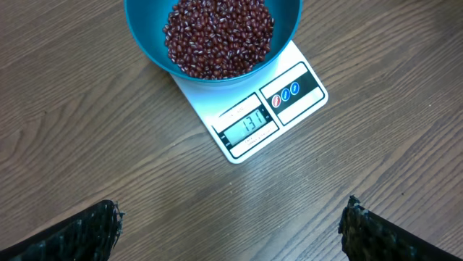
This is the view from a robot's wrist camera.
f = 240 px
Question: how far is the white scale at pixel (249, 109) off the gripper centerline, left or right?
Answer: Looks like 2 centimeters to the right.

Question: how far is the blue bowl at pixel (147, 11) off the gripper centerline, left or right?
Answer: Looks like 9 centimeters to the left.

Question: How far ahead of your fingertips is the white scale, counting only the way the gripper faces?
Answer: Estimated 20 centimeters.

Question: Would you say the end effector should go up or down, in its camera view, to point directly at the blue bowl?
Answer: I'd say up.

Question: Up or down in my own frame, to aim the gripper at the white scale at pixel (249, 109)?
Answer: Go down.

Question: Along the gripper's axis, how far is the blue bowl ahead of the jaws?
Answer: Something like 21 centimeters.

